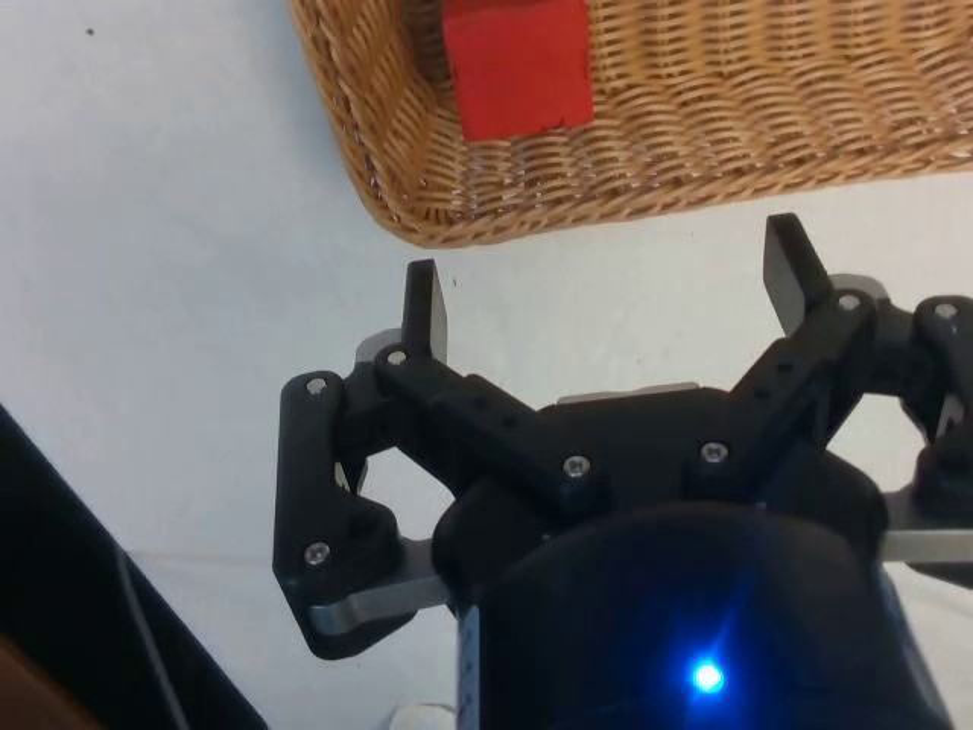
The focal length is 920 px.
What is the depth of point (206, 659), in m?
0.808
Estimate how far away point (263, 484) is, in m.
0.624
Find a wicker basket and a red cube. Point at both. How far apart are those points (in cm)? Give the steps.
Wicker basket: pixel (732, 99), depth ≈ 39.0 cm
Red cube: pixel (519, 52), depth ≈ 32.6 cm
Difference in the image plane ≈ 9.1 cm
Depth difference = 39.0 - 32.6 = 6.4 cm
Distance = √(difference in the image plane² + depth difference²) = √(9.1² + 6.4²) = 11.1 cm
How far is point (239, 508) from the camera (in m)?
0.644
